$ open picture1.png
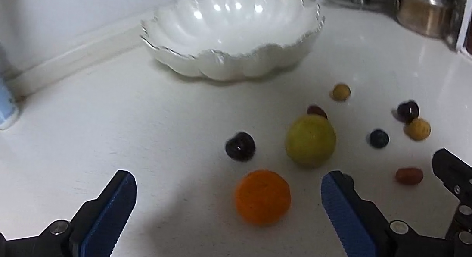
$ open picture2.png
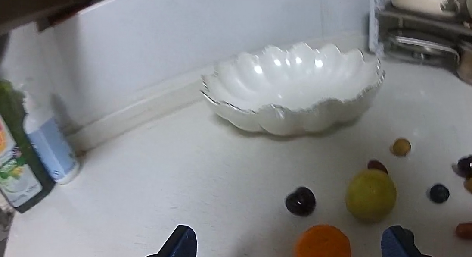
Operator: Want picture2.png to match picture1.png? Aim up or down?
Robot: Down.
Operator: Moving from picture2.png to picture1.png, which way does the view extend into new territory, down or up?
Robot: Down.
